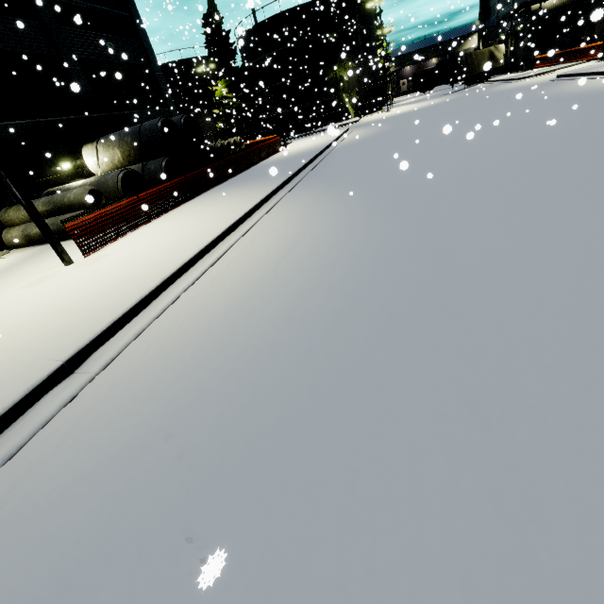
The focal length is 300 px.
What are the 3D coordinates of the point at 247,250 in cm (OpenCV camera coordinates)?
(-120, -114, 667)

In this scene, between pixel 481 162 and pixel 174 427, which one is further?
pixel 481 162

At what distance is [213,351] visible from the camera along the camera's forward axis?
3.78m

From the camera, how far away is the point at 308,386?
2932mm

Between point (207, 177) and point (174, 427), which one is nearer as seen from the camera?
point (174, 427)

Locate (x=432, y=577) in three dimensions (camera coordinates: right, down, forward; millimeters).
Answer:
(693, 1458, 1601)

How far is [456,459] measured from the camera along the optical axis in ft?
6.78

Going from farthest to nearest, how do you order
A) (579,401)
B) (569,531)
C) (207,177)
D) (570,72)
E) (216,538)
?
(570,72), (207,177), (579,401), (216,538), (569,531)

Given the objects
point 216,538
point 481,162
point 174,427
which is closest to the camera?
point 216,538

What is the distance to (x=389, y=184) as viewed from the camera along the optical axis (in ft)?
28.0

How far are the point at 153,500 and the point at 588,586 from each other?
268 cm

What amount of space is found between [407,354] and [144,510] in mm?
2553

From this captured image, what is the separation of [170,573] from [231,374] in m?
1.70

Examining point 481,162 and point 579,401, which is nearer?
point 579,401

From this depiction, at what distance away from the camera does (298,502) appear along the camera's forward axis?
6.81ft

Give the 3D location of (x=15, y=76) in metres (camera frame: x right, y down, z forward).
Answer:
(-14.38, -11.30, 15.16)

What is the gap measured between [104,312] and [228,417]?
3.43m

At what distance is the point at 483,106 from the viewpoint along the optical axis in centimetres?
1889

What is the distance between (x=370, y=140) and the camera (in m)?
18.1

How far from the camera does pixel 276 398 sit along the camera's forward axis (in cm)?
288

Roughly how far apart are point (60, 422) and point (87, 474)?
1.03 metres

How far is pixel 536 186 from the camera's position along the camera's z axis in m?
5.82

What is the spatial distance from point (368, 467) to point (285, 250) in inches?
182
